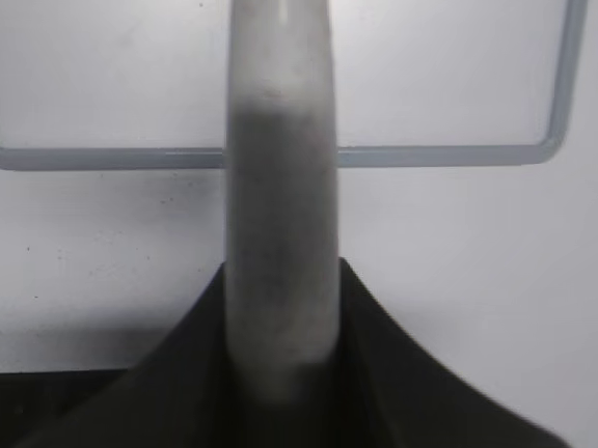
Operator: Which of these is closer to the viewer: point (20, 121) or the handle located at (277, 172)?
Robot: The handle located at (277, 172).
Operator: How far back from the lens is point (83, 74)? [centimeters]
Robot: 17.8 cm.
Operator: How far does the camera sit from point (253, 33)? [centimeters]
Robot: 8.0 cm.
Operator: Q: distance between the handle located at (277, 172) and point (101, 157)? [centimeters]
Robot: 12.8 cm.
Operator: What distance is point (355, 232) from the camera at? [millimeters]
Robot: 209 mm.
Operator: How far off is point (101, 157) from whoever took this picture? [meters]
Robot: 0.187 m.
